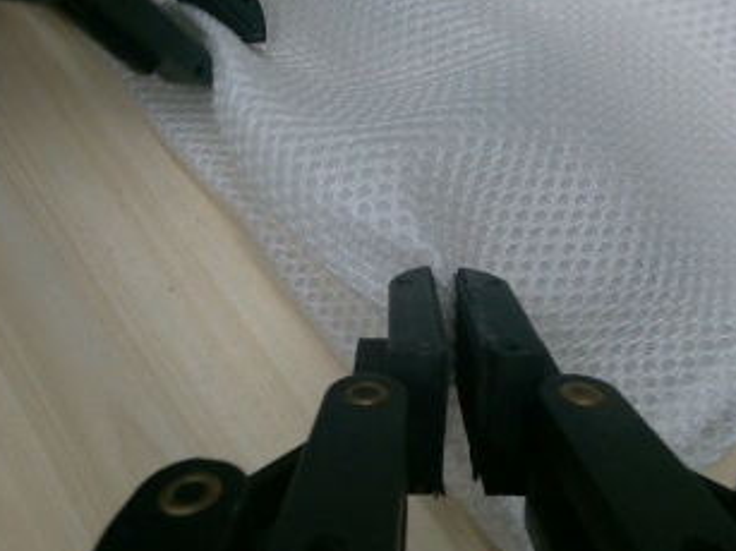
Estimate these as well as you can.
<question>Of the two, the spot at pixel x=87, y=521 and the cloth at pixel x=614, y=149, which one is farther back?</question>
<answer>the spot at pixel x=87, y=521</answer>
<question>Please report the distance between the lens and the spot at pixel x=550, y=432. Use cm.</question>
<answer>6.0 cm</answer>
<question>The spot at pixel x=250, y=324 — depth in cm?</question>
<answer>14.9 cm</answer>
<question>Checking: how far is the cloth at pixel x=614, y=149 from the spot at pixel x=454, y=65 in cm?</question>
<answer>4.0 cm</answer>
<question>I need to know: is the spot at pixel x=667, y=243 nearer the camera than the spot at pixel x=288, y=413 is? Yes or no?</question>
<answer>yes</answer>
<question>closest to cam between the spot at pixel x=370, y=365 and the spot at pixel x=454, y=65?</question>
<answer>the spot at pixel x=370, y=365</answer>
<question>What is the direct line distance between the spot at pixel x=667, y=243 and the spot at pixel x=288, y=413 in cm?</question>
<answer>10.2 cm</answer>
